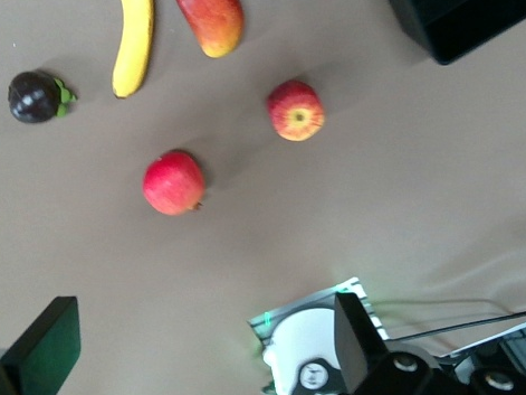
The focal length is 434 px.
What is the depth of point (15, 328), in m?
0.704
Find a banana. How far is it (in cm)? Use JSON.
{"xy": [130, 6], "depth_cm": 47.4}
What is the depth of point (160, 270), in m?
0.669
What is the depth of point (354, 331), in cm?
12.2
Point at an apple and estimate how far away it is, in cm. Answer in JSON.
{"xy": [296, 109], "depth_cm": 50.4}
